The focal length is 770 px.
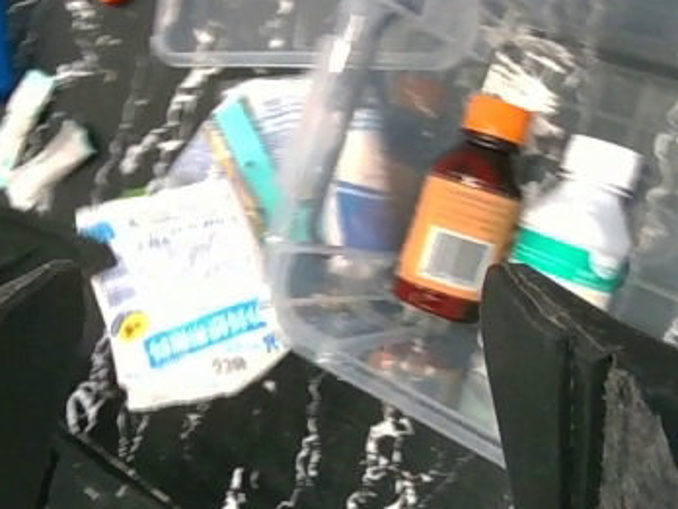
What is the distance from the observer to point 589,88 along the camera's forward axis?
349 millimetres

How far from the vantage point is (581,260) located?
307 millimetres

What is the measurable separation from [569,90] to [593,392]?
28.4 cm

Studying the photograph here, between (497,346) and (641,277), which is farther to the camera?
(641,277)

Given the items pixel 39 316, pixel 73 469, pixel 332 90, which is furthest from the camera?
pixel 73 469

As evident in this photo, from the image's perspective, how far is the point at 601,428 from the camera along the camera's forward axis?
0.311 ft

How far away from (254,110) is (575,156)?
186 mm

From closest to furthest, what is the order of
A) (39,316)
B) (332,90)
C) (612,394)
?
(612,394) < (39,316) < (332,90)

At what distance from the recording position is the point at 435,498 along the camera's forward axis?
38.4 centimetres

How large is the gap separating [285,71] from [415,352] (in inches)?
8.03

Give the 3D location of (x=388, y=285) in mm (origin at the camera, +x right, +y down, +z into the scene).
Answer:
(23, 14, 367)

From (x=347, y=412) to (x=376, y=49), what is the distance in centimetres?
20.2

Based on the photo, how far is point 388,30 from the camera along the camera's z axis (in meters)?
0.292

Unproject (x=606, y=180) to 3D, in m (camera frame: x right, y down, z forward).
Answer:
(0.108, -0.030, 0.311)

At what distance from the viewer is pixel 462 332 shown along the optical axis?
0.352 m

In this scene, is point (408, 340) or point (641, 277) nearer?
point (408, 340)

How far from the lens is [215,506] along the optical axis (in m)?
0.453

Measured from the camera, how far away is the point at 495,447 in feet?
0.792

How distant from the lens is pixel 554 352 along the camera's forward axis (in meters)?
0.110

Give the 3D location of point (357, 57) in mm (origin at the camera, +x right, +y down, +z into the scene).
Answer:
(7, -74, 283)

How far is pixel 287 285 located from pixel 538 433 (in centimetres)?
18.0

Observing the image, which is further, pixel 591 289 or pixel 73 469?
pixel 73 469

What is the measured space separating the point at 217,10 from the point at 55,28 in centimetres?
15.4
